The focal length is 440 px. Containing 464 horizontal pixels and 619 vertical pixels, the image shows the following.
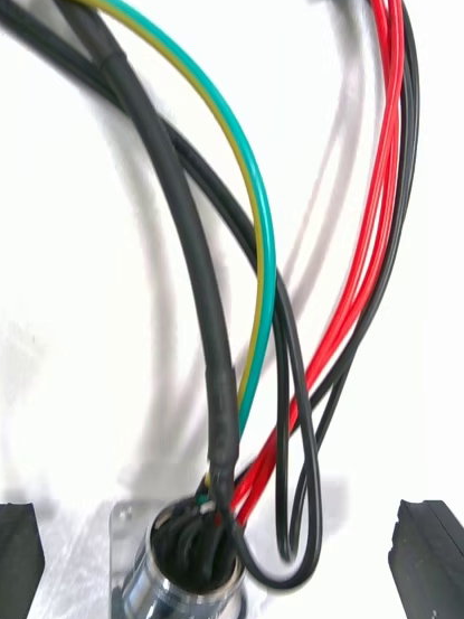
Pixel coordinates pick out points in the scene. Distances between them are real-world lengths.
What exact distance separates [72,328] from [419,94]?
0.300 feet

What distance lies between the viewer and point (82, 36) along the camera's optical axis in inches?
3.23

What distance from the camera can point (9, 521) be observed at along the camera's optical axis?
0.082m

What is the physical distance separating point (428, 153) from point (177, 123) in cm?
5.8

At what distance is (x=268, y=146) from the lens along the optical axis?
0.097 m

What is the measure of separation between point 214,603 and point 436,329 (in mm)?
82

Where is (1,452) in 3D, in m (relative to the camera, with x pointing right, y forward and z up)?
(-0.054, 0.102, -0.034)

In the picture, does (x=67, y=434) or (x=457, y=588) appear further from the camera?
(x=67, y=434)

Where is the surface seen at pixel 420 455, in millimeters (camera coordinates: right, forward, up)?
(52, 120, -40)

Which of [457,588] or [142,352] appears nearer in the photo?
[457,588]

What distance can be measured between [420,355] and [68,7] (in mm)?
109

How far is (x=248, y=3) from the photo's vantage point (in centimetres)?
9.1

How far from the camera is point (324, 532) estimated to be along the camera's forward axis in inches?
4.71

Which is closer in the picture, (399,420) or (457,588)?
(457,588)

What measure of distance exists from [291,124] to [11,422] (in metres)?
0.093

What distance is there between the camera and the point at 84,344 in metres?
0.100

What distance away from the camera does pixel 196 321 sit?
102 millimetres

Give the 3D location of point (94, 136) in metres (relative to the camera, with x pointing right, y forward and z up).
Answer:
(-0.029, 0.091, 0.036)

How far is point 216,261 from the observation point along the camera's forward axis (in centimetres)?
10.0

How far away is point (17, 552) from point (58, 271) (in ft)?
0.184

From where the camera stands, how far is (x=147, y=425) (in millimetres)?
106
